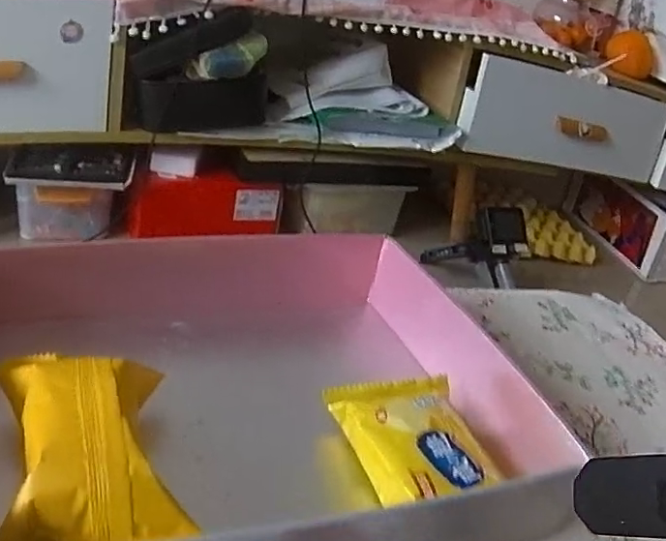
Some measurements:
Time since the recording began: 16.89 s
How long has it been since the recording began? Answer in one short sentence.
It has been 16.89 seconds since the recording began.

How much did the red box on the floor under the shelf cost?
Can't tell from the photo.

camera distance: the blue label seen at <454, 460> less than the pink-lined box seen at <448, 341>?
Yes.

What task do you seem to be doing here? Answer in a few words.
Picking or placing packets in a box.

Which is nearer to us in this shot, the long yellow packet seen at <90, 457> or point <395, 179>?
The long yellow packet seen at <90, 457>.

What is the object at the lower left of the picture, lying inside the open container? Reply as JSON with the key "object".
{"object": "yellow packet"}

